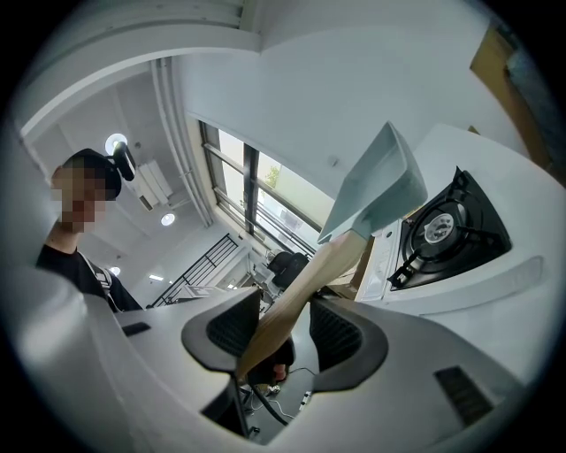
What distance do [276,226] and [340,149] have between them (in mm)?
2390

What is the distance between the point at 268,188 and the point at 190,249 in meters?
4.84

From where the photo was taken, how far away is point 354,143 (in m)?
0.97

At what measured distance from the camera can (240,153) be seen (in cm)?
242.5

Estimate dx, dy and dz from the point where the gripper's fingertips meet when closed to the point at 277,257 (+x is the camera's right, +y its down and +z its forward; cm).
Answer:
(-6.4, 29.9, 129.9)

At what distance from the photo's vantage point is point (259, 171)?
242.7 centimetres

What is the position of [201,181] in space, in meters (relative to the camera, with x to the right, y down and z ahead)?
(-2.695, -1.385, 3.855)

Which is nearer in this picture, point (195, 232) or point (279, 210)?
point (279, 210)

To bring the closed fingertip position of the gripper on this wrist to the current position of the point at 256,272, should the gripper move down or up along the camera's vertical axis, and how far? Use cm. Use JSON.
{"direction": "down", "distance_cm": 192.3}

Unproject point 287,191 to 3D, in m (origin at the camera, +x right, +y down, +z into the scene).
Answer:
(0.071, -0.576, 2.311)

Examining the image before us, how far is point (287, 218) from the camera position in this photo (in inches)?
112.27

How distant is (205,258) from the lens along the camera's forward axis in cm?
507.5

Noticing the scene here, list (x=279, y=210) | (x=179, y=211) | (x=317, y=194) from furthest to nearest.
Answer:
(x=179, y=211) > (x=279, y=210) > (x=317, y=194)

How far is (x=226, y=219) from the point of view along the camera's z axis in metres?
5.00

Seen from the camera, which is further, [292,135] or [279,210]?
[279,210]

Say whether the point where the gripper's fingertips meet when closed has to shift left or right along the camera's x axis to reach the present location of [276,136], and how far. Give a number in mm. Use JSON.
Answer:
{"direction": "left", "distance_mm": 79}

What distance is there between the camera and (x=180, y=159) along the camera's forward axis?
2.98m

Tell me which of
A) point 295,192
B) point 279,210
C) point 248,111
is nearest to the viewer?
point 248,111

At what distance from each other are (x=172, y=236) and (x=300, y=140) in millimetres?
6316

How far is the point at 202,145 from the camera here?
9.807 feet

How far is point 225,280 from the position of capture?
5963 millimetres

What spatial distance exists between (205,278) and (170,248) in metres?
2.17

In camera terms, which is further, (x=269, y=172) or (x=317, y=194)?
(x=269, y=172)

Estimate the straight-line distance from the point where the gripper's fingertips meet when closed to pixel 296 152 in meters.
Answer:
1.54

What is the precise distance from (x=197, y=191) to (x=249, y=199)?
2.54 m

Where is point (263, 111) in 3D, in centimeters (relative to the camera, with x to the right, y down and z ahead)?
(-23.3, -127.4, 123.2)

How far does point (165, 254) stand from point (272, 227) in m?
5.11
